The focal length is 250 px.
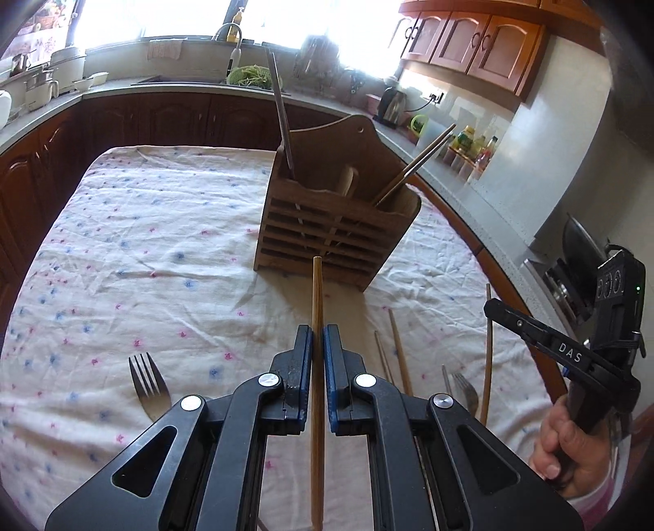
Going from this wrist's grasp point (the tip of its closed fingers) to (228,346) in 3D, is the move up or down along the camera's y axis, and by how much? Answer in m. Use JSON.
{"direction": "down", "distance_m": 0.035}

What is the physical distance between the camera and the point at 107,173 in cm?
30.8

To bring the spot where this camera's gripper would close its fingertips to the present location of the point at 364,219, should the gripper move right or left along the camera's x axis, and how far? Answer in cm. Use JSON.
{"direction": "right", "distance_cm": 4.8}

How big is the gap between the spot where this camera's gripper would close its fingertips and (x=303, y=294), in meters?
0.15

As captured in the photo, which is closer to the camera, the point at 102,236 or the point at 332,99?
the point at 102,236

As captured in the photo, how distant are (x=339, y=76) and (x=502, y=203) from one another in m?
1.16

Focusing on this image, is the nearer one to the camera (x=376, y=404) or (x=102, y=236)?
(x=376, y=404)

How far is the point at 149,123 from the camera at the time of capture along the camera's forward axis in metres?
0.83

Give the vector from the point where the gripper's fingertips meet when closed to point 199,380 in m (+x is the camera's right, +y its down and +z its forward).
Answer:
(-0.093, 0.057, 0.046)

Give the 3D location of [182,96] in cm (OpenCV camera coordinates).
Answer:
(-57.2, -74.6, 79.8)

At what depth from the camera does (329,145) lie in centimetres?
23.8

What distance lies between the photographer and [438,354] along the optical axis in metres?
0.27

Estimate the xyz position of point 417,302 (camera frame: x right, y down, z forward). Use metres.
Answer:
(0.142, 0.047, 0.328)

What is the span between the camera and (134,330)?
7.08 inches

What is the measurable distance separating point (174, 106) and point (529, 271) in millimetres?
1411

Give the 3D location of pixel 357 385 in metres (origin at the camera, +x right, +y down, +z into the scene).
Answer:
(0.013, 0.036, 0.071)

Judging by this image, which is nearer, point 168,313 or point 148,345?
point 148,345

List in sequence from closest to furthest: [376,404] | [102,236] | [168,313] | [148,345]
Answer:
[376,404] < [148,345] < [168,313] < [102,236]

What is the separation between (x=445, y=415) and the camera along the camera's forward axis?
0.179 feet

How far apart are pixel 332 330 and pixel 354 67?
166.3 cm

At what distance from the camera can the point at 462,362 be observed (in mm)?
275

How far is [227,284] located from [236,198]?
0.17m

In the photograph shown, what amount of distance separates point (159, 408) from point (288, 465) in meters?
0.11

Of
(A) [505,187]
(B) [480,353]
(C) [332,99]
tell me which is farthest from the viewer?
(C) [332,99]

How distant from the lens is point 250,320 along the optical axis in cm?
23.3

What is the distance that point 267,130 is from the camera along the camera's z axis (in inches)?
41.30

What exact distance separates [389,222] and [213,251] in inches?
7.69
